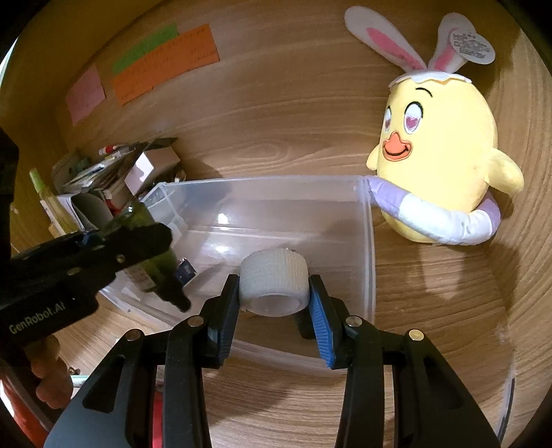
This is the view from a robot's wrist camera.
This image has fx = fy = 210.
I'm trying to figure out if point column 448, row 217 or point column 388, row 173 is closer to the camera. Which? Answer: Between point column 448, row 217 and point column 388, row 173, the one that comes first in depth is point column 448, row 217.
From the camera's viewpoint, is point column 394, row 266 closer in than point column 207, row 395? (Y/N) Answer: N
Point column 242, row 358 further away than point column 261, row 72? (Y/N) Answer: N
